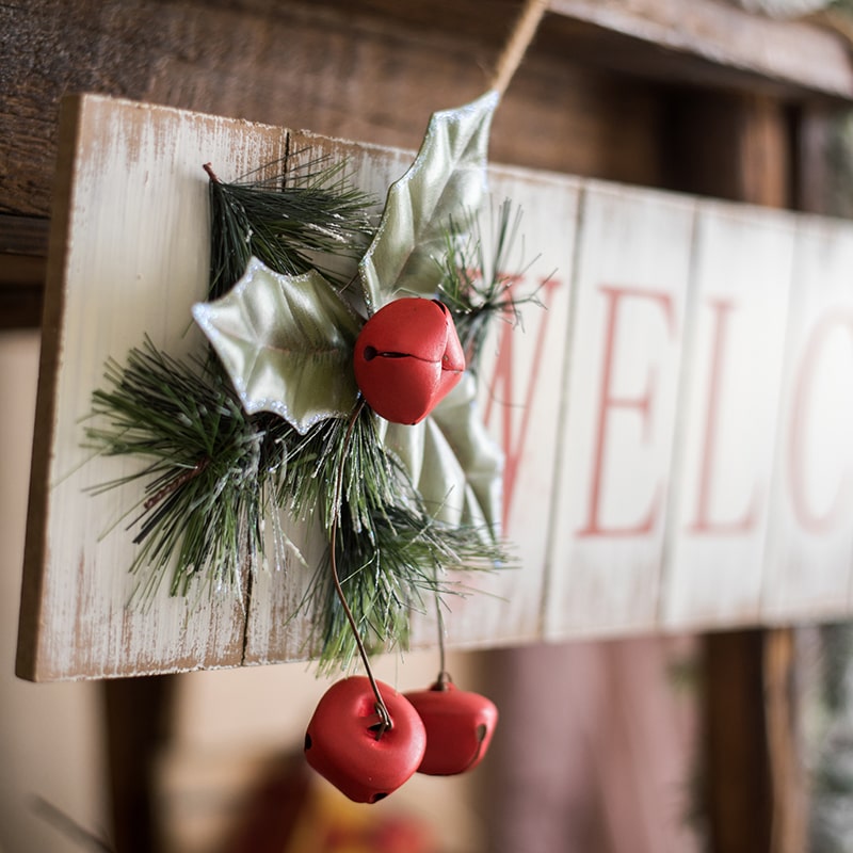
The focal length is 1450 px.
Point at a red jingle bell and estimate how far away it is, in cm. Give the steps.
Position in the image: (407, 358)
Opposite edges: (390, 420), (424, 299)
Span in pixels = √((424 − 390)² + (420 − 299)²) = 126 px
Physical span ≈ 3.1 cm
Distance = focal length × physical span / span in pixels = 1450 × 3.1 / 126 = 35.7 cm
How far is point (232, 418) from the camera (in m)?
0.373
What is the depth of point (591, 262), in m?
0.479
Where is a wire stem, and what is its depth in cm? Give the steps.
Position in the image: (339, 590)
Opposite edges: (355, 407), (377, 737)
Span in pixels = √((377 − 355)² + (737 − 407)²) = 331 px
Physical span ≈ 8.3 cm
Distance = focal length × physical span / span in pixels = 1450 × 8.3 / 331 = 36.4 cm
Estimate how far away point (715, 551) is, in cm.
52.9
